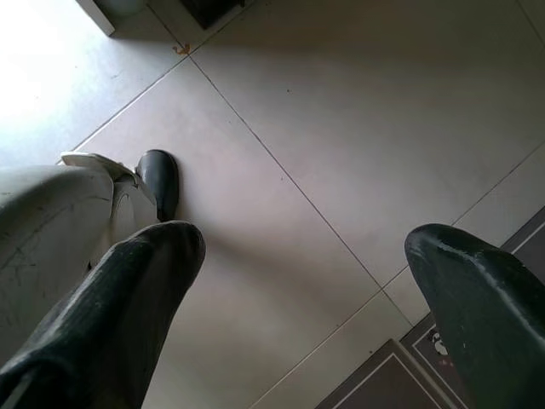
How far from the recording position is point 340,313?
689mm

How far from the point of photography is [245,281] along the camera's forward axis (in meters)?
0.653

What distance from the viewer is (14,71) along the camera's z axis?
571 mm

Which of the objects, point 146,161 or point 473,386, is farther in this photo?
point 146,161

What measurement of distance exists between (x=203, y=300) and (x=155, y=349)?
599 mm

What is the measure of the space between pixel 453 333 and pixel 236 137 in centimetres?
57.4

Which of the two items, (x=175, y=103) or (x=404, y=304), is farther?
(x=404, y=304)

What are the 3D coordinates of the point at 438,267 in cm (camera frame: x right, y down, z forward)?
(4.0, 1.6, 8.4)

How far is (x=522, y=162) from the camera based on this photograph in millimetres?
739

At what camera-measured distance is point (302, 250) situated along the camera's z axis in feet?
2.176

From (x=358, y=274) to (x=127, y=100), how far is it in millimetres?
538

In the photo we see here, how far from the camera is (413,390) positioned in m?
0.729

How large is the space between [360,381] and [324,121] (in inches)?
20.94

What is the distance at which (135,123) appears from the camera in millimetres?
603

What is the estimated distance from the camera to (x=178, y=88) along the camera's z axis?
60.4cm

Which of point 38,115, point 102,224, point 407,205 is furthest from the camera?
point 407,205

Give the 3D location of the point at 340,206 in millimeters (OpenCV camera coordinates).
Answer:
(126, 12, 664)

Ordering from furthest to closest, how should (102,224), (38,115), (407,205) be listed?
(407,205)
(38,115)
(102,224)

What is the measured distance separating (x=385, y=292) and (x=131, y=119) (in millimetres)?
586

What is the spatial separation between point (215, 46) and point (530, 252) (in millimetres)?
777

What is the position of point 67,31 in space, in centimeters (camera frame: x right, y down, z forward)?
(-34.7, -28.2, 57.3)

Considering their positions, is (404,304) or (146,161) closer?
(146,161)

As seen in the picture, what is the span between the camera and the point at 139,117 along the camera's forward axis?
60.2 centimetres
